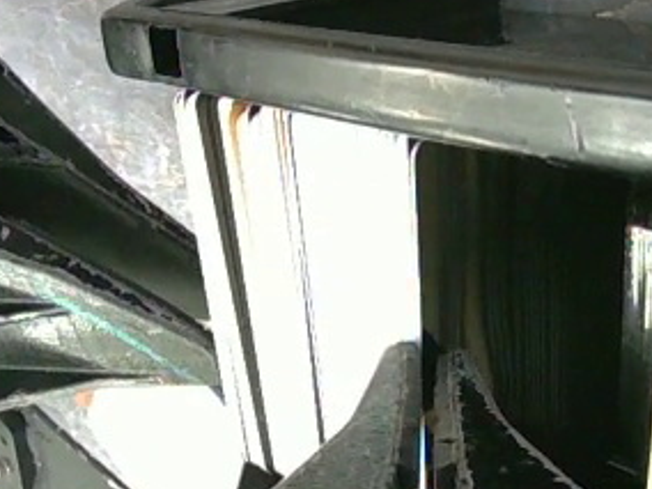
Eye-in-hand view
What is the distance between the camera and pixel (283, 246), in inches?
6.0
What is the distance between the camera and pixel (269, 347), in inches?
6.6
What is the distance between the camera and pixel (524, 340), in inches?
6.0
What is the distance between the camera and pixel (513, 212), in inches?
5.6
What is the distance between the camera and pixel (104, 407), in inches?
15.6
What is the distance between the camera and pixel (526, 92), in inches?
3.6
